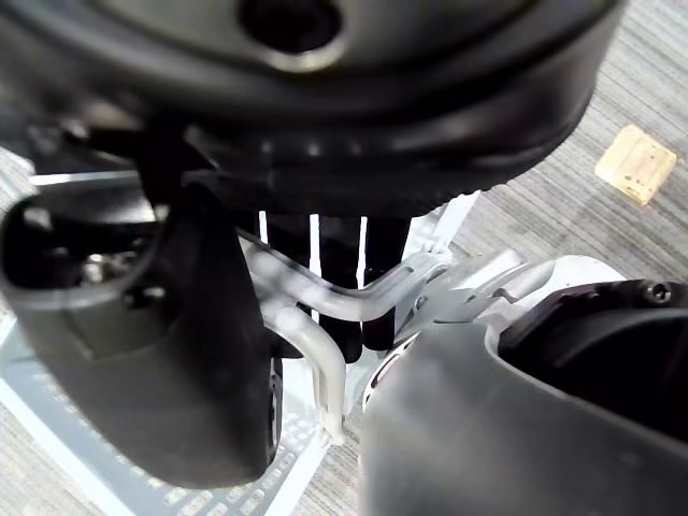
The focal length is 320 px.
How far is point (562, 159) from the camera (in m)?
0.599
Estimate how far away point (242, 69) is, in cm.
4.1
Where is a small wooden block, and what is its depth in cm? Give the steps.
Pixel: (635, 163)
Opposite edges: (610, 146), (662, 183)
Apparent size = sqrt((662 - 610)^2 + (183 - 146)^2) = 64 px
Actual size: about 11.4 cm
Distance = focal length * actual size / apparent size = 320 * 11.4 / 64 = 57.0 cm
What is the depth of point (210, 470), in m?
0.070
